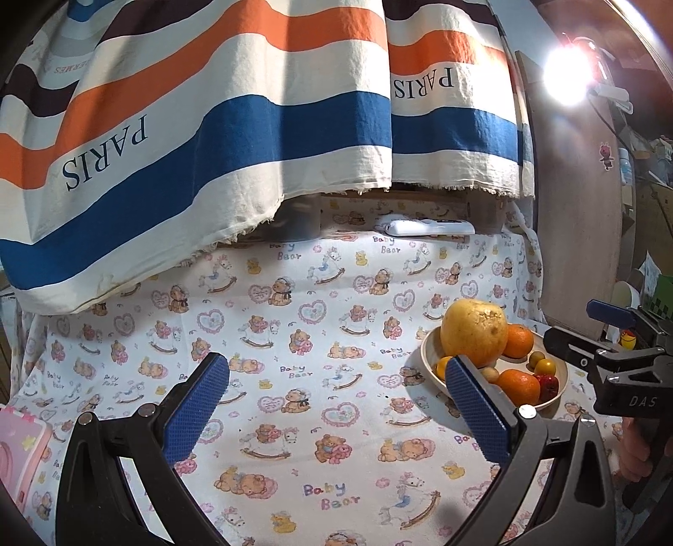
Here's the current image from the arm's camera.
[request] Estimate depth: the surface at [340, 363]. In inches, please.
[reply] Approximately 12.1 inches.
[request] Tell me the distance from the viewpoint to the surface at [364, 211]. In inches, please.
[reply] I'd estimate 17.1 inches.
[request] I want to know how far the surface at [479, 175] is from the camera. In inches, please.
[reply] Approximately 11.2 inches.
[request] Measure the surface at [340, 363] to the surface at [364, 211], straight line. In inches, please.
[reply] About 10.2 inches apart.
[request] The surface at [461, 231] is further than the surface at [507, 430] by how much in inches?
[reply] About 11.4 inches further away.
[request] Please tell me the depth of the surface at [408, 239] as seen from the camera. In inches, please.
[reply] Estimated at 13.4 inches.
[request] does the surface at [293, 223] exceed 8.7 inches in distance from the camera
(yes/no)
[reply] Yes
